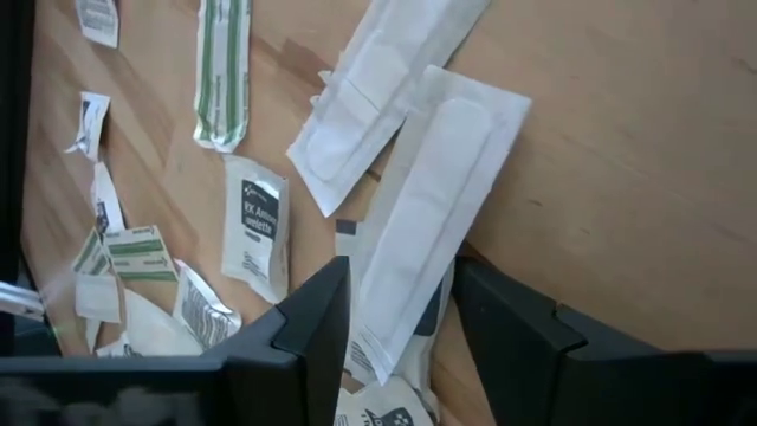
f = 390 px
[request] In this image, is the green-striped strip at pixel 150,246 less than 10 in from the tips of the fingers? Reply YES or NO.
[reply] YES.
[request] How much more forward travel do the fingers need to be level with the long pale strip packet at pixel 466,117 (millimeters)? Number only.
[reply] 8
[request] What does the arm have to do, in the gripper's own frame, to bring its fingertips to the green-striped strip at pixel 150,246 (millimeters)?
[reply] left by 145; down by 44; forward by 110
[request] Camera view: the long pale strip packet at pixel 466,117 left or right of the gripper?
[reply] right
